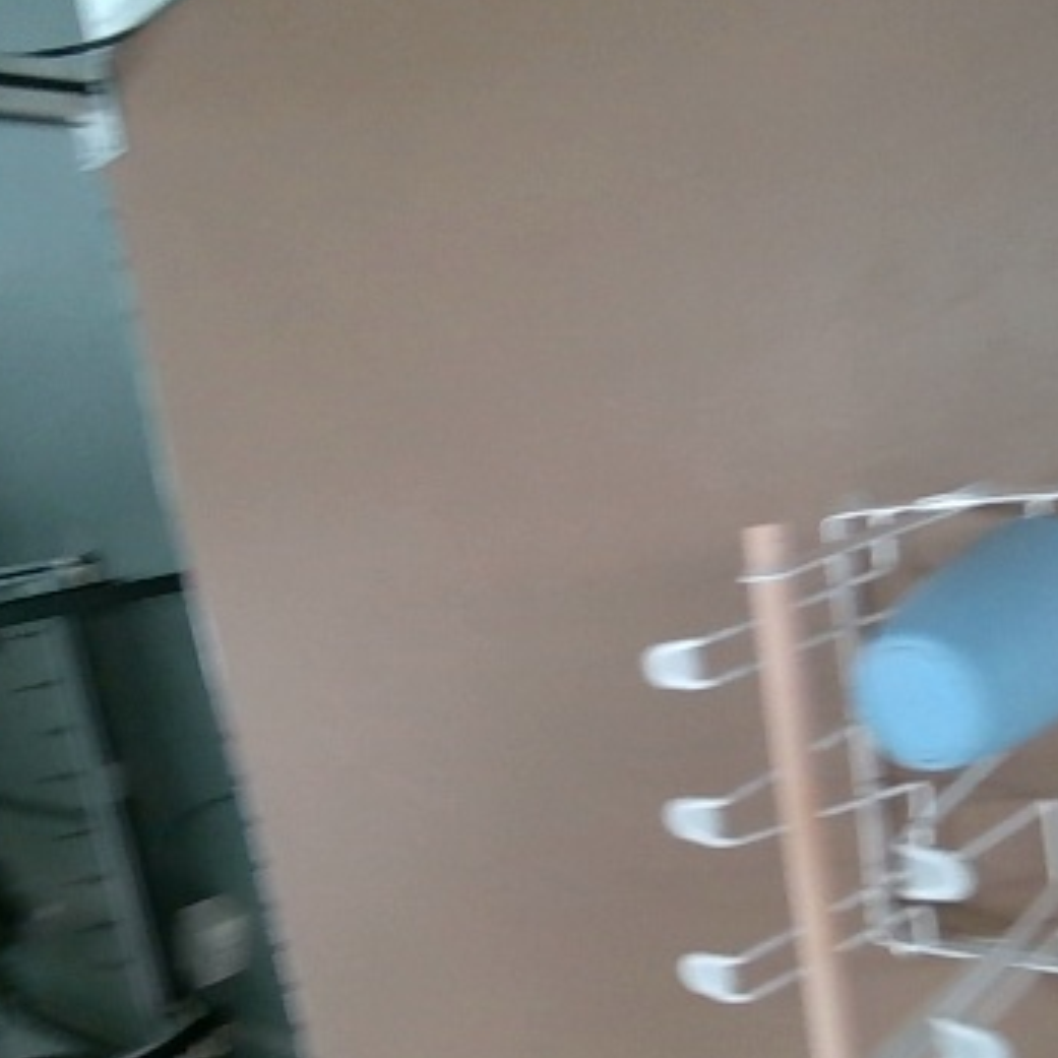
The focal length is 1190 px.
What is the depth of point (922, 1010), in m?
0.635
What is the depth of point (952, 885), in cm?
42.1
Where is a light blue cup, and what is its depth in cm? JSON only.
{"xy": [1010, 635], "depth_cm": 41.0}
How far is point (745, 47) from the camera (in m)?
0.556
